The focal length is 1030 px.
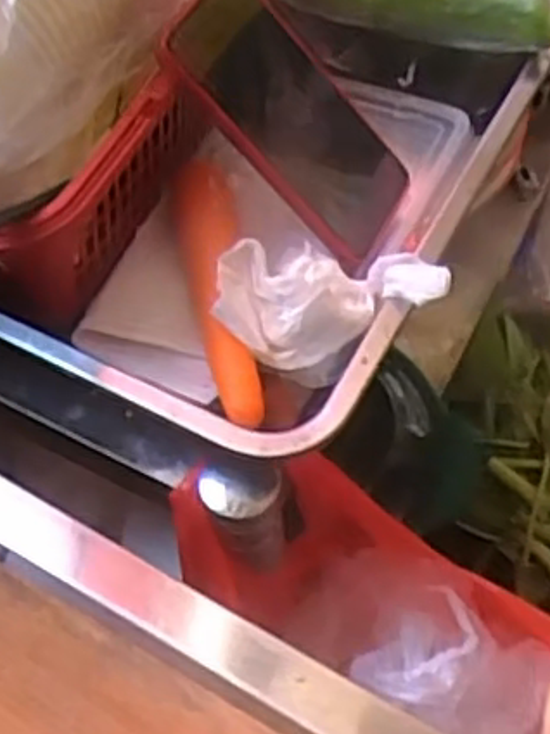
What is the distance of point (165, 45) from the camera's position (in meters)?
0.493

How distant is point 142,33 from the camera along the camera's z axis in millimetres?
513

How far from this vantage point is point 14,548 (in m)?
0.512

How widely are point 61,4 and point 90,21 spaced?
1.9cm

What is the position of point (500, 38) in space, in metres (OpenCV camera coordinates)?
(0.132, -0.193, 0.604)

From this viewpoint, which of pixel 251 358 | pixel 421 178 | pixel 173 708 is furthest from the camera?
pixel 421 178

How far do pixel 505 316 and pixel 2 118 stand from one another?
0.663 meters

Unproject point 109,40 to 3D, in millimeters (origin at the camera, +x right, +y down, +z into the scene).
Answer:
(-81, -161, 493)

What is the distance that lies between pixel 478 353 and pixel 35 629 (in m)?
0.621

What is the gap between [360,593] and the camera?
623 millimetres

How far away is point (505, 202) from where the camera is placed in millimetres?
1014

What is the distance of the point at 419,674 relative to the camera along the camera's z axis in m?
0.514

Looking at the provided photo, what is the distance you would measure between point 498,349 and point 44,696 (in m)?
0.651

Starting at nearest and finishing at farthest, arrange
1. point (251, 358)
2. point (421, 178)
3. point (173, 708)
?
1. point (173, 708)
2. point (251, 358)
3. point (421, 178)

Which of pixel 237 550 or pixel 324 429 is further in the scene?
pixel 237 550

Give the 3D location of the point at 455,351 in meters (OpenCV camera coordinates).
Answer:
(0.157, -0.015, 0.920)

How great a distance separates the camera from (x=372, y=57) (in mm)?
667

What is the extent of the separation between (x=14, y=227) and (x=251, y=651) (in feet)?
0.719

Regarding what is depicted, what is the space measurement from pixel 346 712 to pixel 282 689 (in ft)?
0.095

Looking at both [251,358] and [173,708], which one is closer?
[173,708]

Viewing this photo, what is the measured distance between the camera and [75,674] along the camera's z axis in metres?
0.448

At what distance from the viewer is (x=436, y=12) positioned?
60.4 cm
